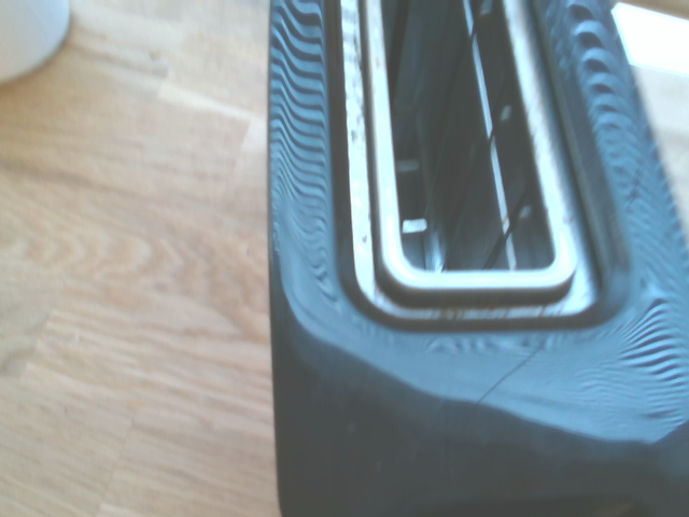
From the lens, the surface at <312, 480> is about 0.100 m away.
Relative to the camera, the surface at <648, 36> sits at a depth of 0.336 m.
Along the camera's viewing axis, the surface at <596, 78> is 0.137 m out.
